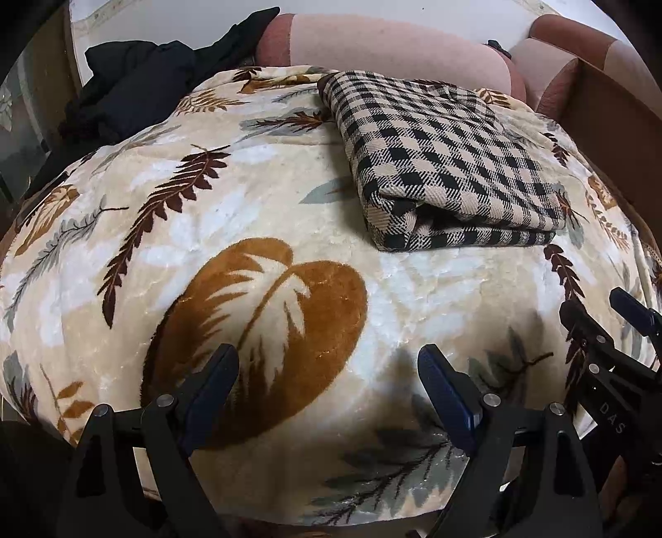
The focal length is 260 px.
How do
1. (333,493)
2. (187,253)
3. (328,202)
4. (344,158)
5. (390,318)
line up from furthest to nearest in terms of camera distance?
1. (344,158)
2. (328,202)
3. (187,253)
4. (390,318)
5. (333,493)

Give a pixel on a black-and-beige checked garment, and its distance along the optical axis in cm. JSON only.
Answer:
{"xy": [443, 166], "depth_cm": 15.6}

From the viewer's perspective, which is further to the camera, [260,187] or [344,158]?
[344,158]

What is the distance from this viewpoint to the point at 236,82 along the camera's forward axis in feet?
1.349

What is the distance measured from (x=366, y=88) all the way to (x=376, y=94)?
0.088 feet

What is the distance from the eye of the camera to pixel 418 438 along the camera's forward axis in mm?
109

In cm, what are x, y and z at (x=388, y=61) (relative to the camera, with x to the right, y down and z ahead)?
(14.8, -54.5, 46.1)

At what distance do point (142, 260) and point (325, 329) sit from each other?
5.75 inches

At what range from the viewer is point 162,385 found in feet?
0.371

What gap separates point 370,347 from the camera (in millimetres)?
134

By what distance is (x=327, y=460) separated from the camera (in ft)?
0.341

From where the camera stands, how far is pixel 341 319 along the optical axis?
0.142 metres

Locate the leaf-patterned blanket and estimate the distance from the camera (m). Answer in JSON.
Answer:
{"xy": [257, 232], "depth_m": 0.178}

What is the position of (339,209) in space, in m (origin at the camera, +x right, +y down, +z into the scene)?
(0.008, -0.054, 0.197)

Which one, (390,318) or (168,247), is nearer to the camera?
(390,318)

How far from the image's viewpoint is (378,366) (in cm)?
12.8

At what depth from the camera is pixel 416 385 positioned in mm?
123

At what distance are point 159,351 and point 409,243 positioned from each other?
0.176m

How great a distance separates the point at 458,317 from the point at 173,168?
0.304 m
